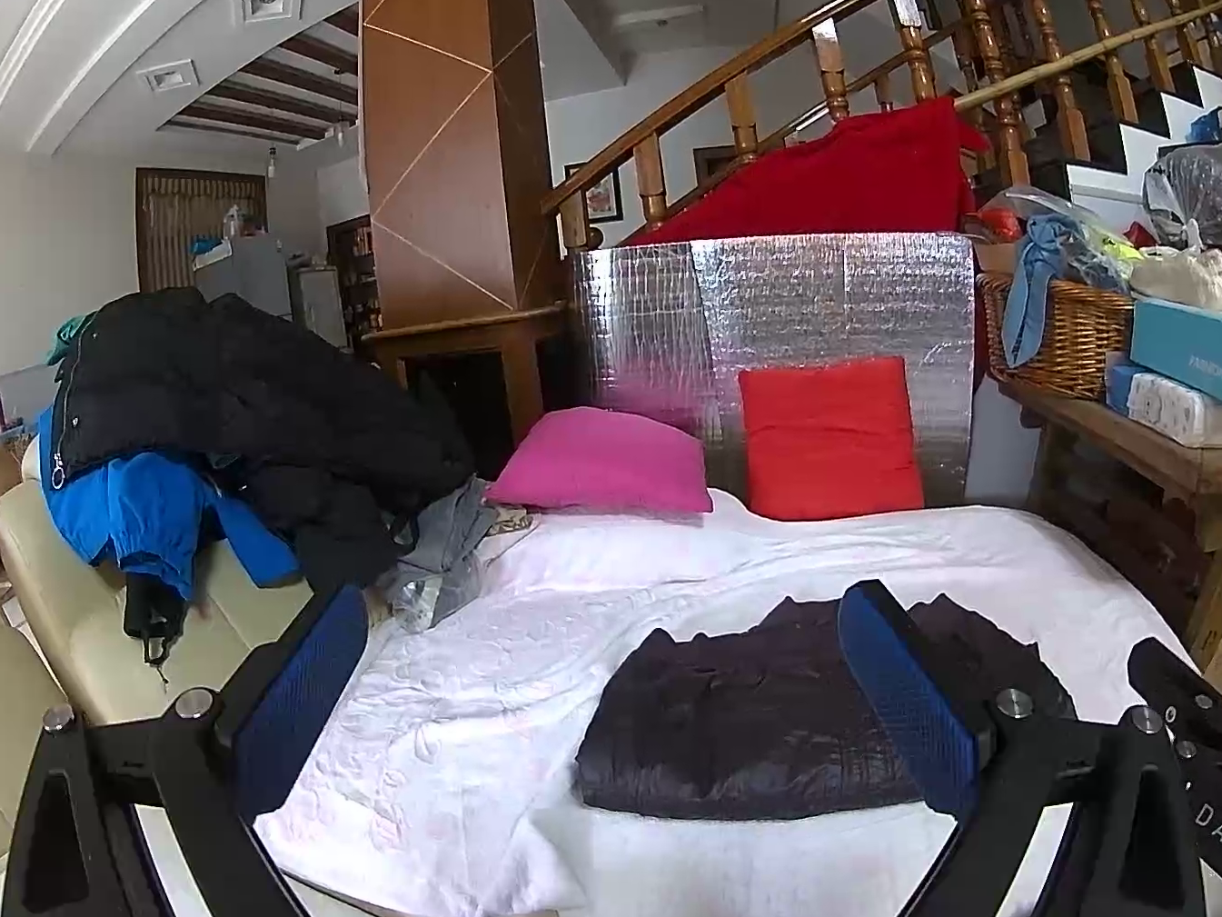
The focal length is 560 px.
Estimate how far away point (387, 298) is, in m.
1.275
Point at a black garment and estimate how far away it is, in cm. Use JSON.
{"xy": [755, 722], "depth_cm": 46.7}
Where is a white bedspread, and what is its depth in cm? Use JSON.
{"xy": [432, 801], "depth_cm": 47.9}
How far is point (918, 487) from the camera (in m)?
1.074
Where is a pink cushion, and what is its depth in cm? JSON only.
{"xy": [583, 456], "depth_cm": 100.7}
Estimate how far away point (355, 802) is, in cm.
46.5
